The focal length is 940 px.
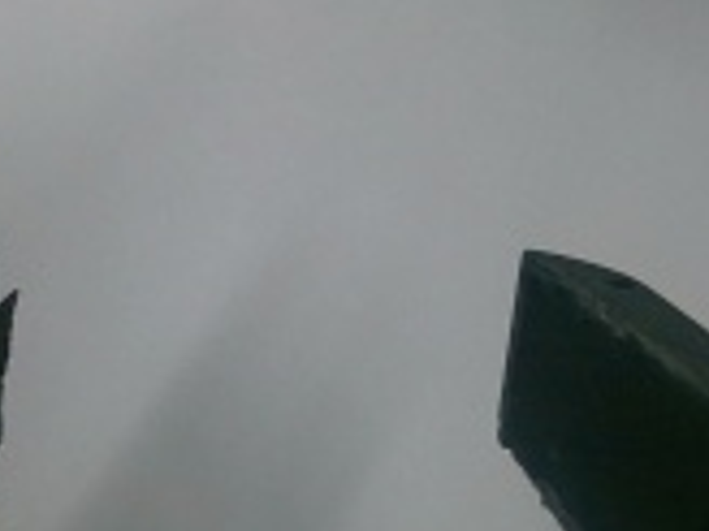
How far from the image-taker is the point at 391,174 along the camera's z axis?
220mm

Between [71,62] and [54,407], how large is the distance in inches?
3.34

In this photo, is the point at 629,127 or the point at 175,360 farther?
the point at 629,127

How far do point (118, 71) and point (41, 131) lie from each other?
1.00 inches

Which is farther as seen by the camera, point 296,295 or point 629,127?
point 629,127

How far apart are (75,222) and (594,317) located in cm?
12.7

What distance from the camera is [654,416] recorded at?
8.7cm

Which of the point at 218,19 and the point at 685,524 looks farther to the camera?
the point at 218,19

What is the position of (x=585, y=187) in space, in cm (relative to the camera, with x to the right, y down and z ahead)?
(5.2, -1.8, 23.4)

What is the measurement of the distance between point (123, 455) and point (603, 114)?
146 millimetres

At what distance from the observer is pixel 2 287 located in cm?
18.1

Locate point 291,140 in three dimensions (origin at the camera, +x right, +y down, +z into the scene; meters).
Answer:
(-0.015, -0.029, 0.217)

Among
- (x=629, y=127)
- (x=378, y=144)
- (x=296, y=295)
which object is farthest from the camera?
(x=629, y=127)

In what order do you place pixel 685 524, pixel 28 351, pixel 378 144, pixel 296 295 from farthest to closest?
pixel 378 144 → pixel 296 295 → pixel 28 351 → pixel 685 524

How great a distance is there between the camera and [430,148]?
0.743 ft

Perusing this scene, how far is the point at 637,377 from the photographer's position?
89 mm

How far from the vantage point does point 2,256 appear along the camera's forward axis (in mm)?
184

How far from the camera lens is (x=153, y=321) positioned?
187 millimetres

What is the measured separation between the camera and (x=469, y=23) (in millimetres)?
249

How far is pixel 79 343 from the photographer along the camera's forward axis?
18.0 centimetres

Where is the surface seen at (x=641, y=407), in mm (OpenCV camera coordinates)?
(24, 12, 88)
